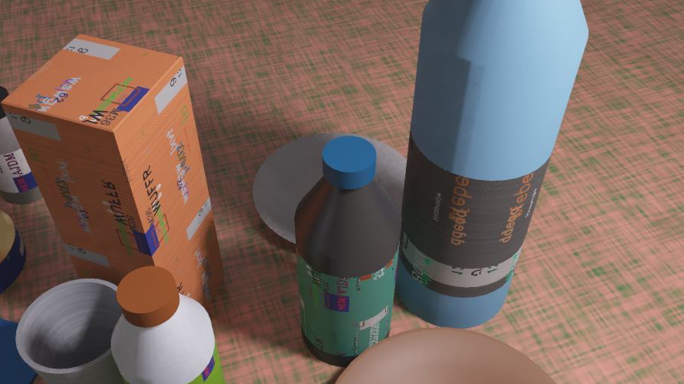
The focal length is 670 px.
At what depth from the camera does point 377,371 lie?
1.493 ft

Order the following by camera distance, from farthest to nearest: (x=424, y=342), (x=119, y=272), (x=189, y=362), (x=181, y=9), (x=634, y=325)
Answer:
(x=181, y=9) > (x=634, y=325) > (x=424, y=342) > (x=119, y=272) > (x=189, y=362)

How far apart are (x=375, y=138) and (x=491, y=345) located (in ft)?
0.817

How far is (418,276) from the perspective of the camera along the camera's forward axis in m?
0.472

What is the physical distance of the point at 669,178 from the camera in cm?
60.9

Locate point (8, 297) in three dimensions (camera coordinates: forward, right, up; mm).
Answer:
(512, -255, -81)

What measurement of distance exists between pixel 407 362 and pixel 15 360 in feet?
0.902

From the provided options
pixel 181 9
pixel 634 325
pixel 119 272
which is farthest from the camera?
pixel 181 9

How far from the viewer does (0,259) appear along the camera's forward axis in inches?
19.57

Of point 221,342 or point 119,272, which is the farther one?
point 221,342

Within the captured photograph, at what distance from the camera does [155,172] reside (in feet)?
1.260

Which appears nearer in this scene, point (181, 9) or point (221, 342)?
point (221, 342)

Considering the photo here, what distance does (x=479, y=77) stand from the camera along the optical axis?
0.337 metres

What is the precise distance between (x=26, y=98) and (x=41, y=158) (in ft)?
0.124

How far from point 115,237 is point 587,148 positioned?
44.3 centimetres

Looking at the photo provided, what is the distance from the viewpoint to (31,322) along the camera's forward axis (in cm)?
41.3

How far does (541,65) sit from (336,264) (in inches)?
6.20

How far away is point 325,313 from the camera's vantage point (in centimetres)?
43.0

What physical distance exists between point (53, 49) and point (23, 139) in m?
0.425

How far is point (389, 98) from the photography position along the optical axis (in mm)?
688

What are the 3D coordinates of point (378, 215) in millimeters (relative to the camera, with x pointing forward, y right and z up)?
(386, 21, -14)

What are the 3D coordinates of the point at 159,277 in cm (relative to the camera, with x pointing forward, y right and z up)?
(35.1, -9.6, -4.5)

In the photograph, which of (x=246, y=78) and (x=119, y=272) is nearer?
(x=119, y=272)
